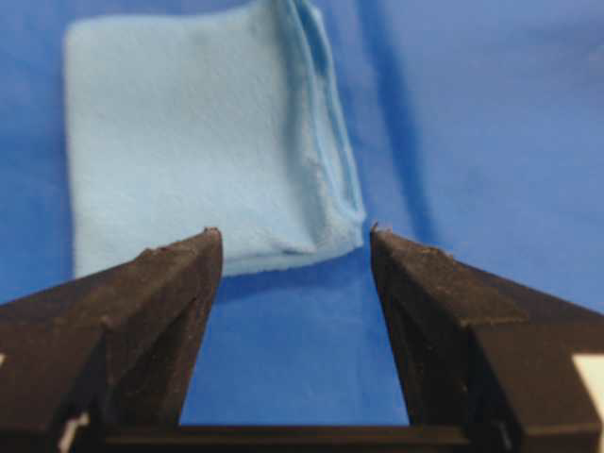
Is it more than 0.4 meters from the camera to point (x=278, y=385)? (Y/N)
N
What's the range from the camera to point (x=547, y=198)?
Its depth is about 29.0 centimeters.
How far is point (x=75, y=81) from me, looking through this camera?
32.5 centimeters from the camera.
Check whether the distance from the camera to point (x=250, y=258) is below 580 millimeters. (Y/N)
Y
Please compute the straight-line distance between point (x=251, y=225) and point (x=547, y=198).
About 14.4 centimeters apart.
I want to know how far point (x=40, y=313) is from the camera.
Somewhere near 9.7 centimeters.
